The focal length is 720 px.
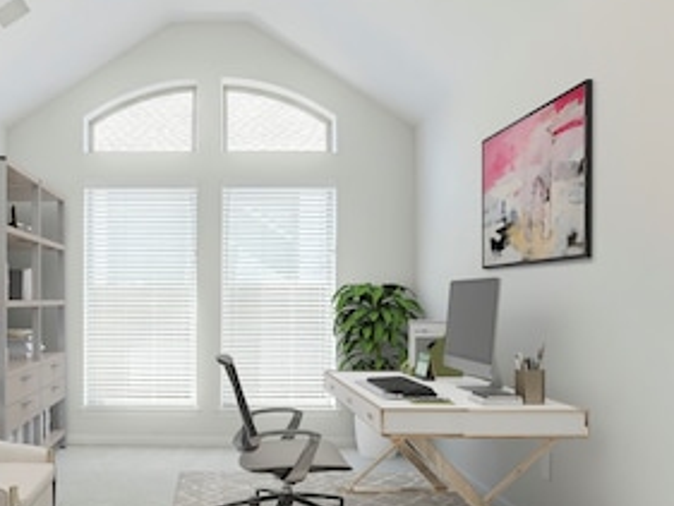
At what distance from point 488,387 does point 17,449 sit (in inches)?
92.2

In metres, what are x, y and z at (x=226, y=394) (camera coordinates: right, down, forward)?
(-0.92, 1.18, 5.81)

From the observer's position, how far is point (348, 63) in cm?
576

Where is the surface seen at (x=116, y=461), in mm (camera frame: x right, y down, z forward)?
(-1652, 1570, 5064)

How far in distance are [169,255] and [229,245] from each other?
1.69 ft

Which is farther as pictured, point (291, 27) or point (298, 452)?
point (291, 27)

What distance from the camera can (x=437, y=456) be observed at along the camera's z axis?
3.48 meters

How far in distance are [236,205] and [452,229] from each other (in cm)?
180

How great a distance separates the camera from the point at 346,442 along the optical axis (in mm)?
6000

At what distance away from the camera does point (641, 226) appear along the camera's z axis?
122 inches

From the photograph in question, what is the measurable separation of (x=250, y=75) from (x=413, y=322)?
257 centimetres

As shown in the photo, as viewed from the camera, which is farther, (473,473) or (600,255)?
(473,473)

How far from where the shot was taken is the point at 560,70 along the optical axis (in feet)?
12.4

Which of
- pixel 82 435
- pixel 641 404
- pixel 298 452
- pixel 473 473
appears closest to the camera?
pixel 641 404

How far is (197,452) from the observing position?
5570 millimetres

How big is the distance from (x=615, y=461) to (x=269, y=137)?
393 cm

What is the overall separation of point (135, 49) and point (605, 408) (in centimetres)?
456

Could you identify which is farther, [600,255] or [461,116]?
[461,116]

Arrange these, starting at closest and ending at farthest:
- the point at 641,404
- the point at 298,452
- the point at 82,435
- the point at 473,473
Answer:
1. the point at 641,404
2. the point at 298,452
3. the point at 473,473
4. the point at 82,435

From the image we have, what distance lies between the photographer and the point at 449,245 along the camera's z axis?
17.6 feet

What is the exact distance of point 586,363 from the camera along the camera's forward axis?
11.3ft

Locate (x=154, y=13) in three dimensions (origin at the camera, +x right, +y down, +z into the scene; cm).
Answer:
(-145, -188, 565)

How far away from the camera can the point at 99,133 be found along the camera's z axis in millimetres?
5957
